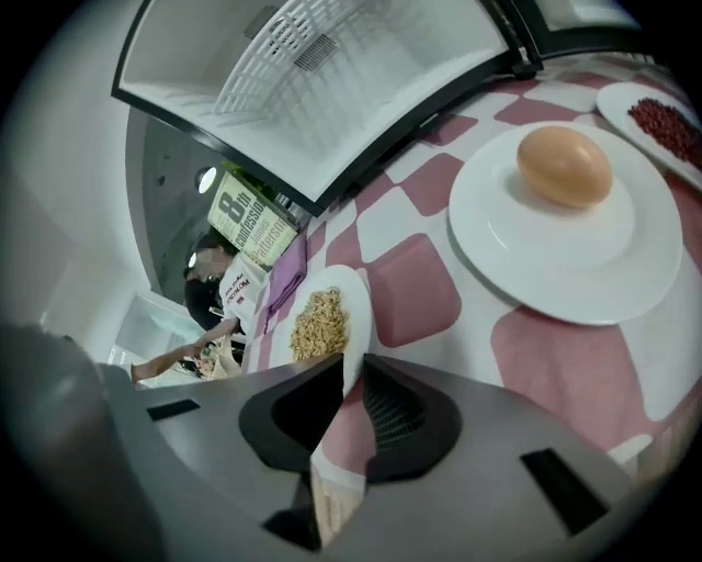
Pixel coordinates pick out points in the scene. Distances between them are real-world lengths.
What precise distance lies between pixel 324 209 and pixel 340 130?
118 mm

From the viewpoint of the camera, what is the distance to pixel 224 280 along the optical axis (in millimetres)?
930

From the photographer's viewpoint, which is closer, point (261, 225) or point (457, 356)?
point (457, 356)

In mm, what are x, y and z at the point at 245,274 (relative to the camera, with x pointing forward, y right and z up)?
(861, -616, 12)

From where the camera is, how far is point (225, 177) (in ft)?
1.039

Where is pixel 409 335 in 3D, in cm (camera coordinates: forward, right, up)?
(10.3, 3.8, -3.8)

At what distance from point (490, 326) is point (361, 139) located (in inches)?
9.60

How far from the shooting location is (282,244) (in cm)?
40.7

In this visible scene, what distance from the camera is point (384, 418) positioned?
77 mm

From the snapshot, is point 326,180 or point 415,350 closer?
point 415,350

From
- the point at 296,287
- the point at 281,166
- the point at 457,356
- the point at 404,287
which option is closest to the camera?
the point at 457,356

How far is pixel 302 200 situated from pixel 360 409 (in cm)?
27.0

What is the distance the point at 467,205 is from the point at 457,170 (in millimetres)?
58

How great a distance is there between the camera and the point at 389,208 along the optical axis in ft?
0.577

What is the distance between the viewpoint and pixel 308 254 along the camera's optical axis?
302mm

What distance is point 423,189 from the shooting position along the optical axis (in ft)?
0.483

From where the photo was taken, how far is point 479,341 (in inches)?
2.79
